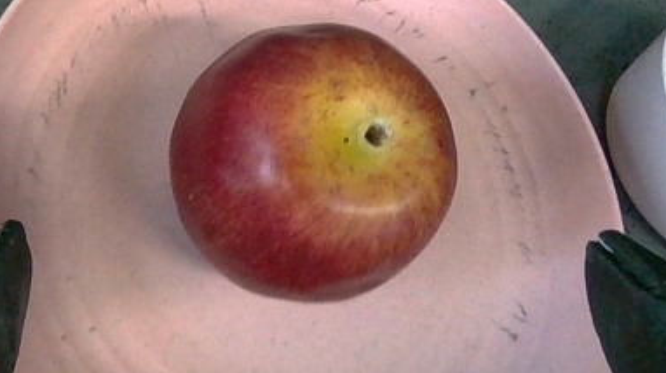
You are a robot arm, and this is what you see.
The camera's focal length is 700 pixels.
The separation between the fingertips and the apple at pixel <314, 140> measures 7.0 centimetres.
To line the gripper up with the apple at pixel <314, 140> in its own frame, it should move 0.9 centimetres right and 2.3 centimetres down.
